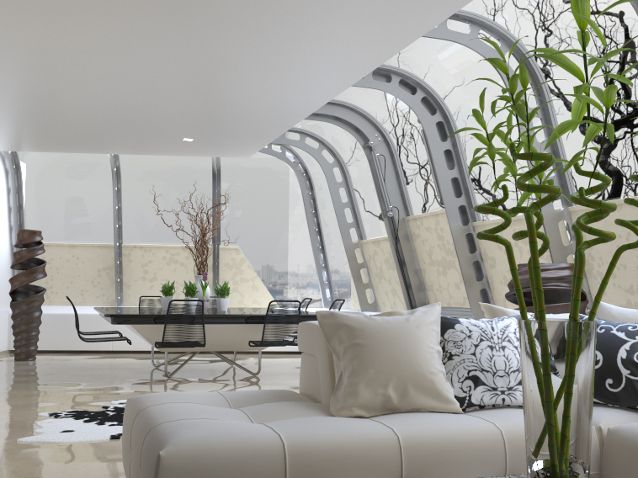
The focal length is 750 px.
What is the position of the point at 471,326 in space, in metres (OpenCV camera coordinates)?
(0.73, 0.42, 3.53)

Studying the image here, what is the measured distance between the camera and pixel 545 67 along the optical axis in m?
6.07

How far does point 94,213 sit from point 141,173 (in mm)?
992

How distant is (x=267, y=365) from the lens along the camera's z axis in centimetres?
1007

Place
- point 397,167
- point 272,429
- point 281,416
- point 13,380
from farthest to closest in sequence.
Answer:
point 397,167, point 13,380, point 281,416, point 272,429

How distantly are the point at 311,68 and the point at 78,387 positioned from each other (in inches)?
158

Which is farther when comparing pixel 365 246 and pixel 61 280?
pixel 61 280

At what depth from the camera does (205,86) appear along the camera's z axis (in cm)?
697

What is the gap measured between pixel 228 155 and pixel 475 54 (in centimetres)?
474

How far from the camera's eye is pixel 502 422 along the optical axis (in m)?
3.07

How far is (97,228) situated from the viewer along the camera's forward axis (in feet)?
39.2

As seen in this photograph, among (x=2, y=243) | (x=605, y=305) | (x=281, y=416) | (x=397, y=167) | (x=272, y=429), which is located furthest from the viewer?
(x=2, y=243)

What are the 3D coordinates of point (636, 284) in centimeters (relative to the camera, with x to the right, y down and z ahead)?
(243, 34, 568)

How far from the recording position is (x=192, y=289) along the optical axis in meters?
8.85

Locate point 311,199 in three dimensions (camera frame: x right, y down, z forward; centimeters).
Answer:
(-13, -64, 1201)

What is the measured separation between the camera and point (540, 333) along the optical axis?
1914mm

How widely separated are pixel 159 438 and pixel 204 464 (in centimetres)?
26

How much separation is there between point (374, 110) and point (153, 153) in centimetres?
343

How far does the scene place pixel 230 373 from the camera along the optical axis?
9103mm

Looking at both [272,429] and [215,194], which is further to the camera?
[215,194]

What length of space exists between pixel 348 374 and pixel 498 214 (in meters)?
1.47

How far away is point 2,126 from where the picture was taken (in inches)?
349

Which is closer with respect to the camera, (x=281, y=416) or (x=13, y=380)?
(x=281, y=416)
